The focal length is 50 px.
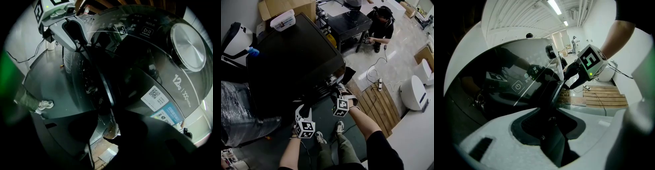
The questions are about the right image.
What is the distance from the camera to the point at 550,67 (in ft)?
0.575

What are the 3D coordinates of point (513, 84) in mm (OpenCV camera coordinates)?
(-57, 1, 71)

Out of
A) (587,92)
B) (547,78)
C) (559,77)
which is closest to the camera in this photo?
(547,78)

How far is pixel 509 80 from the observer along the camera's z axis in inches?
2.61

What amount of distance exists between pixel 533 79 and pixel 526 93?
0.112 feet

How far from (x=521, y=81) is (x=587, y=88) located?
4.410 ft

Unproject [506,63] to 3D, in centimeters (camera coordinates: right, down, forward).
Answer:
(-6.4, -3.2, 6.1)

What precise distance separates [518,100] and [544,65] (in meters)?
0.113

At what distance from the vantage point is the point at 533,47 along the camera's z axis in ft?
0.358

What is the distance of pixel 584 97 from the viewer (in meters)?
0.847

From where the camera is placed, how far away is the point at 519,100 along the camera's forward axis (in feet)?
0.257

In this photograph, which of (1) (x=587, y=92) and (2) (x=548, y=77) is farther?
(1) (x=587, y=92)

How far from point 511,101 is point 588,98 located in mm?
1129

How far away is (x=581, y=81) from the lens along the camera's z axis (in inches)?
7.48

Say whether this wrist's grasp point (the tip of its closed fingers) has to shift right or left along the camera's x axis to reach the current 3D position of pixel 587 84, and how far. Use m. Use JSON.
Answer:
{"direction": "right", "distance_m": 1.035}

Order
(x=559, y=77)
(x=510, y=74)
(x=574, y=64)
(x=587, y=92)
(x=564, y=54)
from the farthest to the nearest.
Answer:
(x=564, y=54) > (x=587, y=92) > (x=559, y=77) > (x=574, y=64) > (x=510, y=74)

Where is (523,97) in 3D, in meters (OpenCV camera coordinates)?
(-0.047, 0.026, 0.085)

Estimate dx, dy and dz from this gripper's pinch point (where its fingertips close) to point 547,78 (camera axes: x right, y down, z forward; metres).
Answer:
(-0.011, -0.071, 0.047)

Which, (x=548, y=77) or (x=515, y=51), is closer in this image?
(x=515, y=51)

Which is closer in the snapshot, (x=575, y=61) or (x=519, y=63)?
(x=519, y=63)

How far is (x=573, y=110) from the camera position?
675mm

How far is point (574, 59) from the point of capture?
9.825ft

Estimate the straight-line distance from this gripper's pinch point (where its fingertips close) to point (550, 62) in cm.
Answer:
15.2

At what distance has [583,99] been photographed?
0.773 m

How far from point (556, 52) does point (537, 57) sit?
11.4cm

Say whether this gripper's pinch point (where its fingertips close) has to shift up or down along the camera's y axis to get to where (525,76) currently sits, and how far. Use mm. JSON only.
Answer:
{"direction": "up", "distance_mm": 68}
